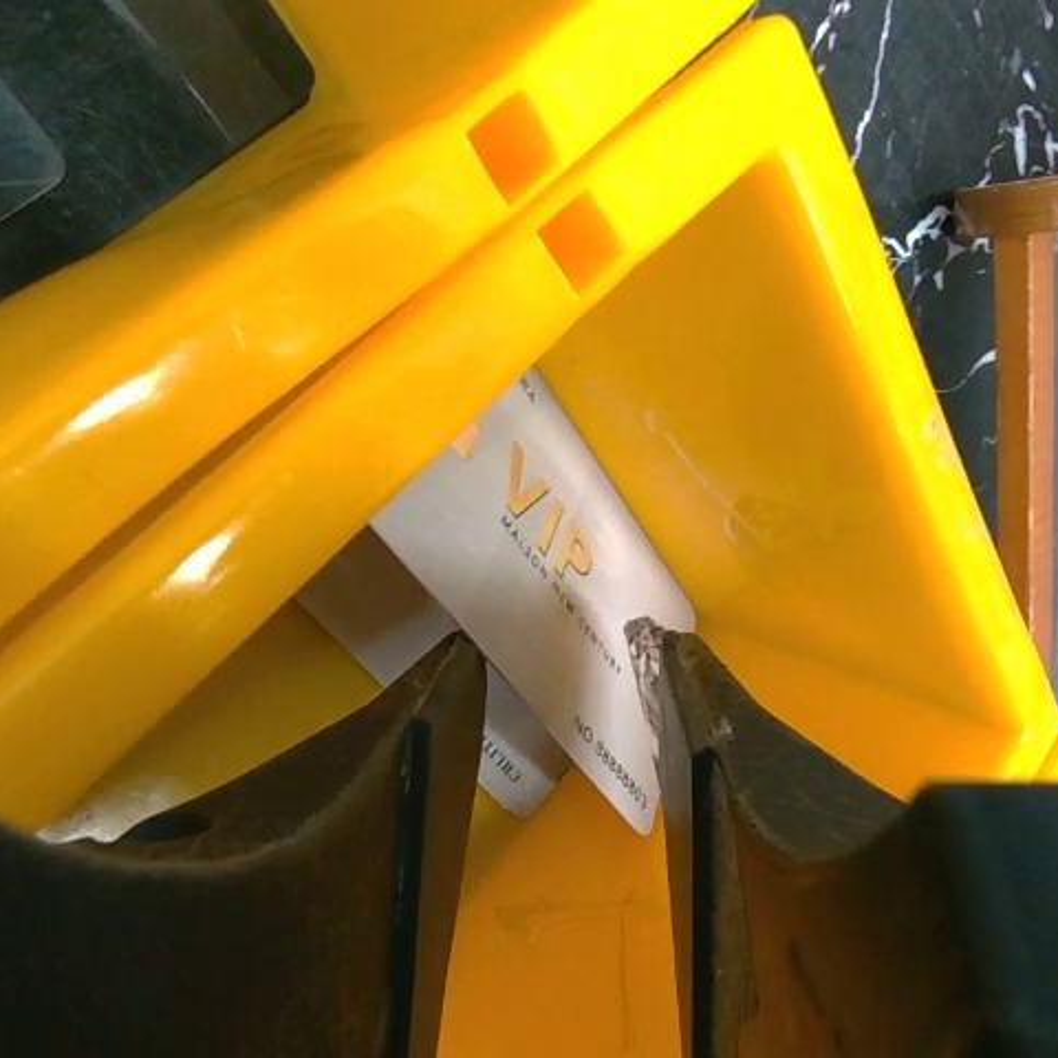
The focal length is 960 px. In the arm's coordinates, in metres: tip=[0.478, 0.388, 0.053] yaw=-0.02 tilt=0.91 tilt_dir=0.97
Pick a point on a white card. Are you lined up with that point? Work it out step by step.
White card: pixel (508, 527)
Where the gripper would land if lowered straight down: (525, 635)
Offset right in the image ≈ -0.002 m
Offset up in the image ≈ 0.018 m
Image right, in the arm's axes = (cos(yaw), sin(yaw)) = (cos(-0.02), sin(-0.02)) = (1.000, -0.020)
Image up, in the arm's axes = (-sin(yaw), cos(yaw)) = (0.020, 1.000)
Move = offset right * image right + offset up * image up = -0.002 * (1.000, -0.020) + 0.018 * (0.020, 1.000) = (-0.002, 0.018) m
New position = tip + move = (0.478, 0.388) + (-0.002, 0.018) = (0.476, 0.406) m
Length of the move = sqrt((-0.002)^2 + 0.018^2) = 0.018 m
Lined up (within 0.02 m)? 0.018 < 0.02, so yes
